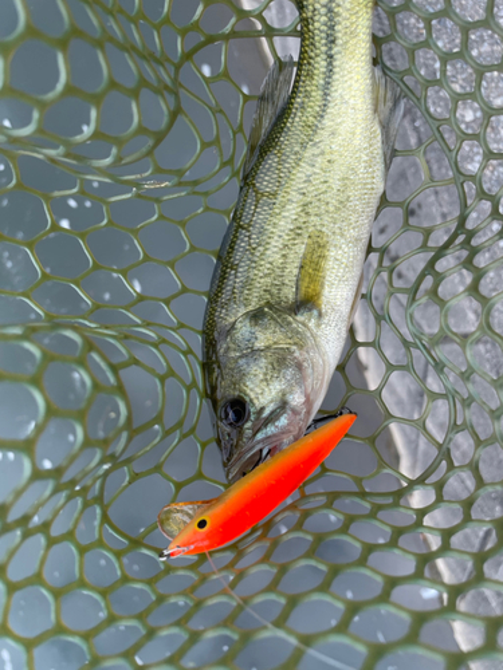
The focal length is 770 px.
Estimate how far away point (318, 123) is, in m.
0.319
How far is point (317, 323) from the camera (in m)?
0.324
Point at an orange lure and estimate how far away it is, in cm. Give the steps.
Location: (250, 495)
Edge pixels: (160, 555), (356, 417)
Size in the image = √((356 - 160)² + (555 - 417)²) = 240 px
Actual size ≈ 8.8 cm
Distance = focal length × actual size / size in the image = 770 × 8.8 / 240 = 28.2 cm
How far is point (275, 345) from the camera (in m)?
0.311
